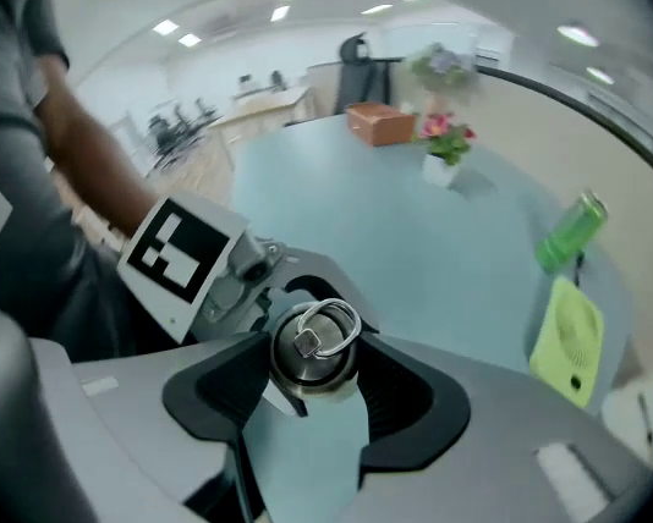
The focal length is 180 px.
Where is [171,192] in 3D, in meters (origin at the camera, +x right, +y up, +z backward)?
(-0.092, 0.040, -0.084)

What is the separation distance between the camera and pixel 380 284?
260 millimetres

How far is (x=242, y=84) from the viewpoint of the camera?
10.213ft

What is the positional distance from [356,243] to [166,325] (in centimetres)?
26.9

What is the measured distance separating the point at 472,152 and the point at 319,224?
56.9 cm

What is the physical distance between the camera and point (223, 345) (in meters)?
0.082

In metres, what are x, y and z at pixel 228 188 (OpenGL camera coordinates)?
(-1.138, 0.830, -1.853)

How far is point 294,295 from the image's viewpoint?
259 mm

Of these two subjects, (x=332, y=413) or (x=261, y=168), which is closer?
(x=332, y=413)

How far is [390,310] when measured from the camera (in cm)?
23.8

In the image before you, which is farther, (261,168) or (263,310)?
(261,168)

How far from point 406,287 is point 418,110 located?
0.841 meters

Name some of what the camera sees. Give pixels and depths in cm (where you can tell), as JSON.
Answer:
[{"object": "brown box", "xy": [383, 122], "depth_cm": 43.6}, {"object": "green can", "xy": [568, 232]}, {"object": "small flower pot", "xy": [445, 146], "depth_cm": 27.1}, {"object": "lid", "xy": [316, 341], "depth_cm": 10.7}]

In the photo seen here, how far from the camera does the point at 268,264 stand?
12.4 cm

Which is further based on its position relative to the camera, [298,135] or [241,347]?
[298,135]

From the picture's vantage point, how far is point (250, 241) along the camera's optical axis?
11.1 centimetres

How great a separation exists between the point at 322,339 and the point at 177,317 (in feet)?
0.289

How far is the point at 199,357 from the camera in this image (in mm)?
66
